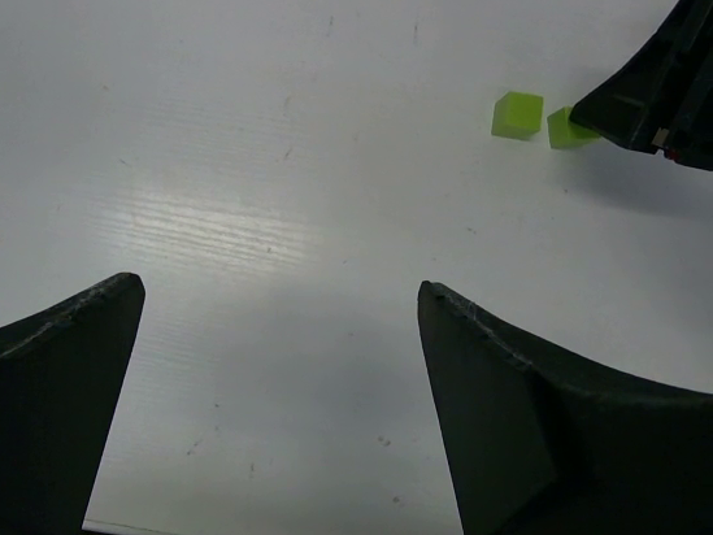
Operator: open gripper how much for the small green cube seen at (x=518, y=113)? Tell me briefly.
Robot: Probably around 3.3 cm.
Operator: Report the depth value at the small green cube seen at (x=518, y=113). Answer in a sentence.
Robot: The small green cube seen at (x=518, y=113) sits about 35.3 cm away.
